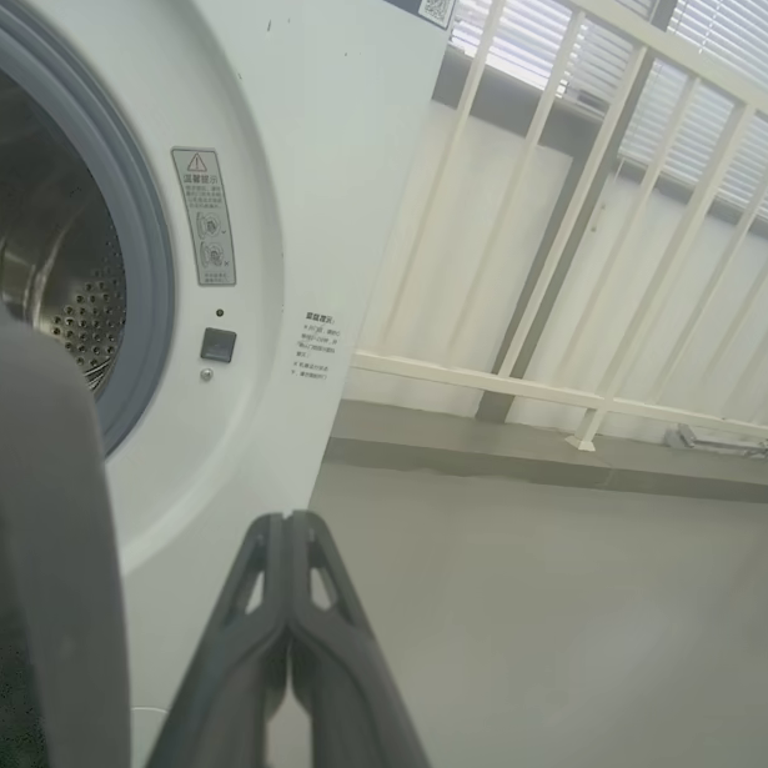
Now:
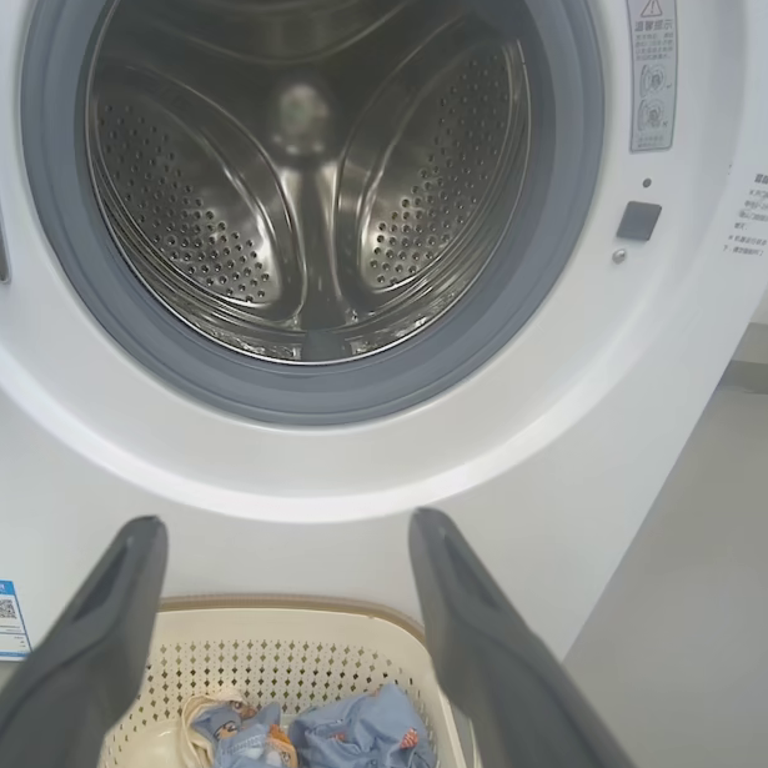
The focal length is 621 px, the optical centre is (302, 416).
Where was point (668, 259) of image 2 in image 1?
[251, 378]
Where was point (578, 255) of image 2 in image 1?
[168, 372]
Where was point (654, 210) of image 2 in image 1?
[231, 336]
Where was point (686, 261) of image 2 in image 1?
[263, 381]
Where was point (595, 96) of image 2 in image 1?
[157, 235]
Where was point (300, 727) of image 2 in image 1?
out of view
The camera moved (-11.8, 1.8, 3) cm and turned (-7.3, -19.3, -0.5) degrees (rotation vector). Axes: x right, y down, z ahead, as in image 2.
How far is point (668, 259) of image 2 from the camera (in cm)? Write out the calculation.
Match in image 1: (251, 378)
Lens distortion: small
Corrected for the turn = (251, 378) rotated by (7.3, 19.3, 0.5) degrees = (466, 295)
Disparity in x = 466 - 668 = -202 px
Pixels from centre = 466 - 302 = 164 px
Depth = (focal length × move right - pixels from centre × move ahead) / disparity = (621 × (-11.8) - 164 × 3) / (-202) = (-7327.8 - 492) / (-202) = -7819.8 / (-202) = 38.7 cm
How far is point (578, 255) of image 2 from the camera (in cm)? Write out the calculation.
Match in image 1: (168, 372)
Lens distortion: small
Corrected for the turn = (168, 372) rotated by (7.3, 19.3, 0.5) degrees = (380, 292)
Disparity in x = 380 - 578 = -198 px
Pixels from centre = 380 - 302 = 78 px
Depth = (focal length × move right - pixels from centre × move ahead) / disparity = (621 × (-11.8) - 78 × 3) / (-198) = (-7327.8 - 234) / (-198) = -7561.8 / (-198) = 38.2 cm
